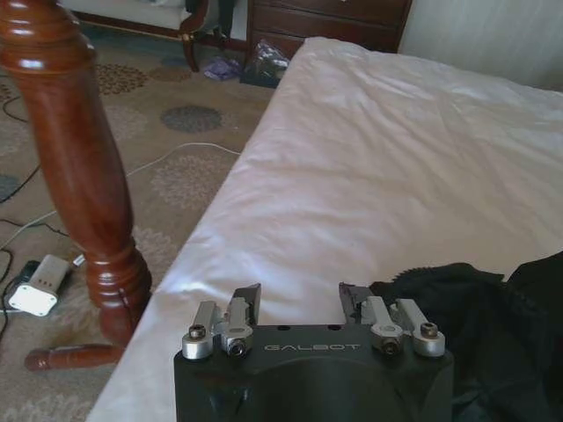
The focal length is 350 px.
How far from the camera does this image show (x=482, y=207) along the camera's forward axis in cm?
58.3

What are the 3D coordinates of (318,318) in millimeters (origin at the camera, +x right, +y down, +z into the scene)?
(40, 116, 389)

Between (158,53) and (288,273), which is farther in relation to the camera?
(158,53)

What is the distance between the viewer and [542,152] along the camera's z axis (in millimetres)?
806

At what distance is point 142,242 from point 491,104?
1244 mm

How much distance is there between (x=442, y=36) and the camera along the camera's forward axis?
9.509ft

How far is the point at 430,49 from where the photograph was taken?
9.755 feet

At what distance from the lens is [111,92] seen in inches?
86.47

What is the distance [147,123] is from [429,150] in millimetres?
1682

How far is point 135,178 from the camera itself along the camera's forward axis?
5.129ft

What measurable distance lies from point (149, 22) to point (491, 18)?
2662mm

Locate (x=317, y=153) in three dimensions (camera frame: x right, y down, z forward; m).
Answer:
(0.064, -0.118, 0.659)

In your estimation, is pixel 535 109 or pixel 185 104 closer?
pixel 535 109

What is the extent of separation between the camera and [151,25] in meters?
2.505

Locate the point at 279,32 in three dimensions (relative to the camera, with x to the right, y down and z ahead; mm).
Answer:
(-32, -1407, 2639)

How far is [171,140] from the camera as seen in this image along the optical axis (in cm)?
185.2

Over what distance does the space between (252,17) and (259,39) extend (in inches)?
6.25

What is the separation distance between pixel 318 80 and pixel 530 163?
1.858 ft

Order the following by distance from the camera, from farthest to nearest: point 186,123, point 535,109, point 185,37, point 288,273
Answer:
point 185,37
point 186,123
point 535,109
point 288,273

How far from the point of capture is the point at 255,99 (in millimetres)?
2399

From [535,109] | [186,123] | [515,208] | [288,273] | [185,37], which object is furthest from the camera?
[185,37]

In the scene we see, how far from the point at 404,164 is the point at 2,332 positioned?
1.141 meters

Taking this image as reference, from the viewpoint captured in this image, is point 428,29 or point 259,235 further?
point 428,29
